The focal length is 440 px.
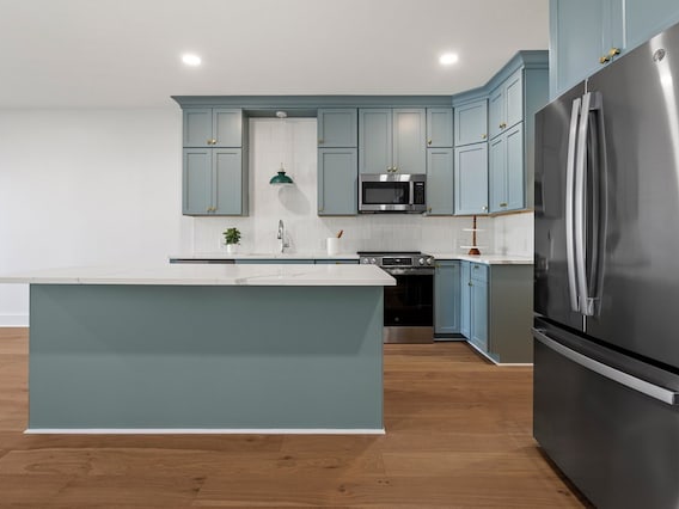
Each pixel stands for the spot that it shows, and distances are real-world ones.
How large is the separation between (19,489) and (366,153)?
3.96 metres

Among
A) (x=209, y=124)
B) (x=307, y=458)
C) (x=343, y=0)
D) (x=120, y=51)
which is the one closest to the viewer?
(x=307, y=458)

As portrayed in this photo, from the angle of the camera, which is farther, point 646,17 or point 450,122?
point 450,122

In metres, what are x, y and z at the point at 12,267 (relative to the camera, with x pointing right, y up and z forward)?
(-3.97, -0.15, 5.26)

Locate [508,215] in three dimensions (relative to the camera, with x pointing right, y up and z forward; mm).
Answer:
(1801, 415, 4656)

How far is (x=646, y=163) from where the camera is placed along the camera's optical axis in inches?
50.5

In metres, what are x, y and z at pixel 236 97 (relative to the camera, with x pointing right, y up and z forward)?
(-1.11, 1.69, 4.67)

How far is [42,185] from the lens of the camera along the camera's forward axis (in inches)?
206

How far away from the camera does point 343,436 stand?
2.28 meters

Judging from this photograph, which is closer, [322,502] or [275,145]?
[322,502]

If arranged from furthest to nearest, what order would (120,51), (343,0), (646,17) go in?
(120,51) → (343,0) → (646,17)

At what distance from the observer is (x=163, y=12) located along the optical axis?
2951mm

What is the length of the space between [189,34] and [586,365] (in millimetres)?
3326

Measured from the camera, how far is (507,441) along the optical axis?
7.43ft

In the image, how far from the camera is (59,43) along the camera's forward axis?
344 centimetres

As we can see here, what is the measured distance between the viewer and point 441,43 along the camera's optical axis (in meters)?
3.45

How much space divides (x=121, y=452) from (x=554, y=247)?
2217mm

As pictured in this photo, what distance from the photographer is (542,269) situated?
6.40ft

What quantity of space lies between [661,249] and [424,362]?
8.82 feet

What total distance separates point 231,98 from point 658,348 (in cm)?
446

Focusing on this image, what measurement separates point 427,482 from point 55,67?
4479 mm

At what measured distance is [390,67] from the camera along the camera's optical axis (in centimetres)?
393

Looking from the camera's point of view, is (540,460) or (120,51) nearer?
(540,460)
